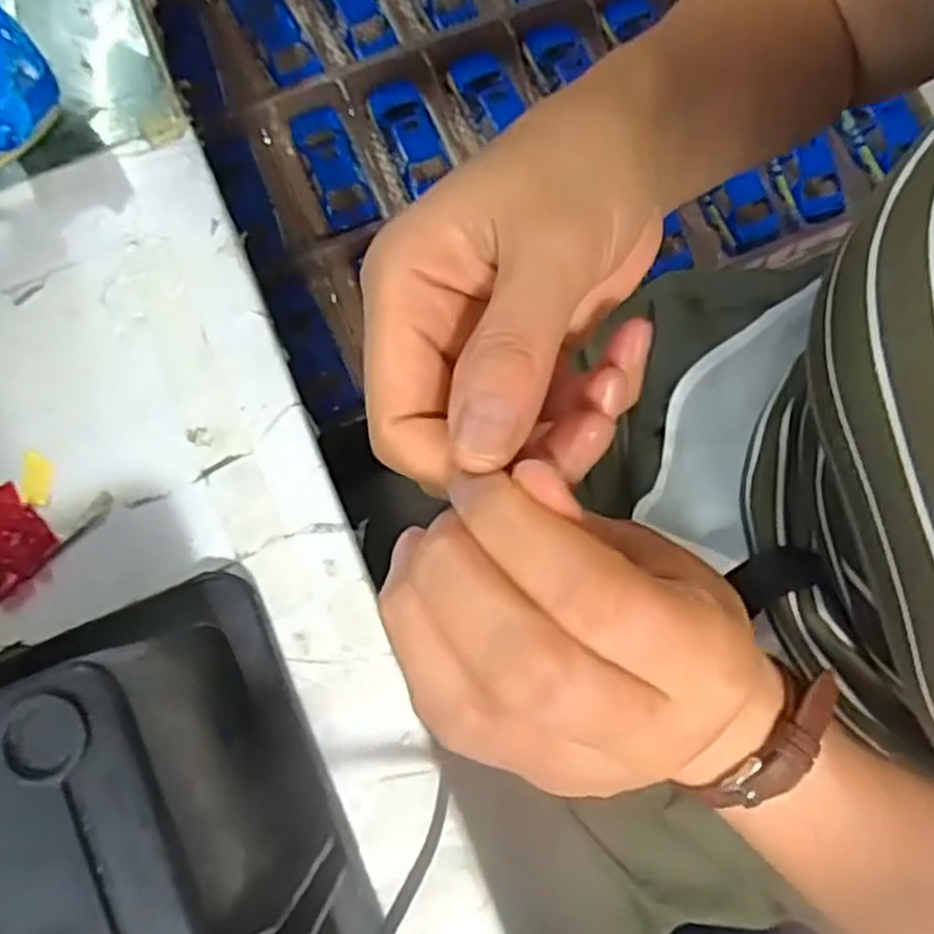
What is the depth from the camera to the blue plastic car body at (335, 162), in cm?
69.8
